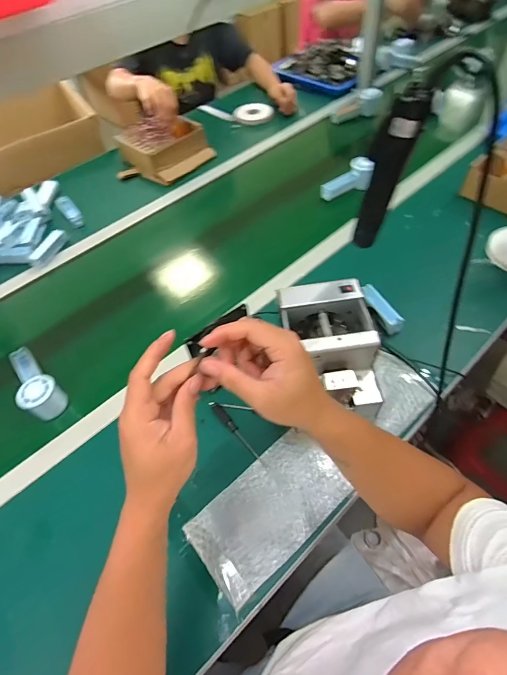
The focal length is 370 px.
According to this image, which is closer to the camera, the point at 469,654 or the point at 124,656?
the point at 469,654

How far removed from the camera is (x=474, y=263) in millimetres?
782

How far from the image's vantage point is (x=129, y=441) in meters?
0.31

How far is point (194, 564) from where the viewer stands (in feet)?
1.63

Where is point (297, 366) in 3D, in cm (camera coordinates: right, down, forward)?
(3.8, 2.5, 32.4)

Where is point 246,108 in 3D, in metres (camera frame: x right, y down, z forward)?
(-0.024, -0.753, 1.219)

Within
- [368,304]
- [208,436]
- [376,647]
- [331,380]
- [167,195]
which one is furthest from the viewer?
[167,195]

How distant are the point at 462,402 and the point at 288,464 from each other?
946mm

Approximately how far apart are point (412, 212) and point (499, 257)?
219mm

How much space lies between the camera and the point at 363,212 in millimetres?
467

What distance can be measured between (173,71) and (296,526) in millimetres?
1535

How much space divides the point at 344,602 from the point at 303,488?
0.26 meters

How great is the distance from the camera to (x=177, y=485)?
322 mm

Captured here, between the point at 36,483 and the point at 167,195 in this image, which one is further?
the point at 167,195

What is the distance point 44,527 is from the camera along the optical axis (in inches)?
20.62

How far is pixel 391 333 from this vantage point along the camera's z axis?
0.67 meters

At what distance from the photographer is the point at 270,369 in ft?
1.07

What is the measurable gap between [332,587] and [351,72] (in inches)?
63.35

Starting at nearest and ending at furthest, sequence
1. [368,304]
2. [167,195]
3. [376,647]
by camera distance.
[376,647]
[368,304]
[167,195]

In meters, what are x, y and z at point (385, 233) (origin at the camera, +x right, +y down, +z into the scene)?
(0.327, -0.257, 0.919)

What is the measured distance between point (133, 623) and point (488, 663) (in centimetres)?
27.8

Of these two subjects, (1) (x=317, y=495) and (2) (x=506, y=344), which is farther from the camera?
(2) (x=506, y=344)

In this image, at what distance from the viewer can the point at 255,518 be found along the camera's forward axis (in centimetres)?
51.4
